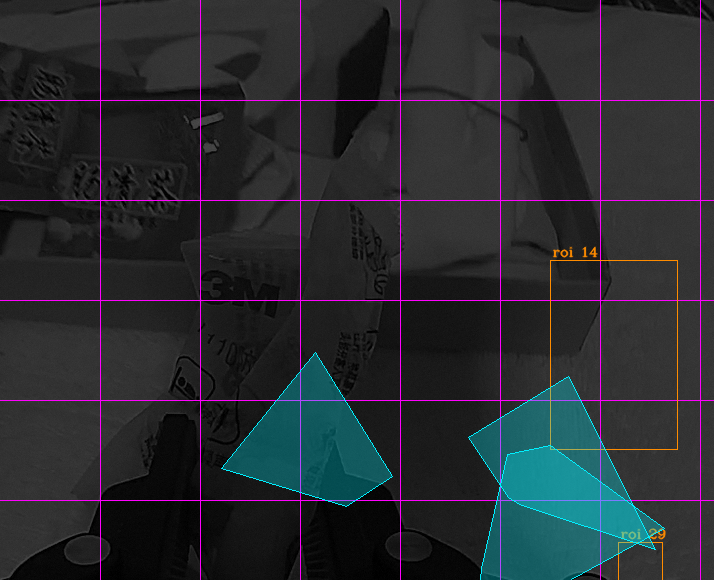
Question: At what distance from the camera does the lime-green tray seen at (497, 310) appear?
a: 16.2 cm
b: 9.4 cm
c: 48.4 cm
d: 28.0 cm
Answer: a: 16.2 cm

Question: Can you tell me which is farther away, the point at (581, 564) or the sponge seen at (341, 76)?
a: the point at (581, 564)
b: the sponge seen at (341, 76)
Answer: b: the sponge seen at (341, 76)

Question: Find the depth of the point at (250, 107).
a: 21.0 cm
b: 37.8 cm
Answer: a: 21.0 cm

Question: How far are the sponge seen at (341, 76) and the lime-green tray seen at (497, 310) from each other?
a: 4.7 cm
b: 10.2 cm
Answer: b: 10.2 cm

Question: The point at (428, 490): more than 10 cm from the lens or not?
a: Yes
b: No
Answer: a: Yes

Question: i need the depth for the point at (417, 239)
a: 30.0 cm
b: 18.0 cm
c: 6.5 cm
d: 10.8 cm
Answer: b: 18.0 cm

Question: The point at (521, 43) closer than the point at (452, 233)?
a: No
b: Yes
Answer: a: No

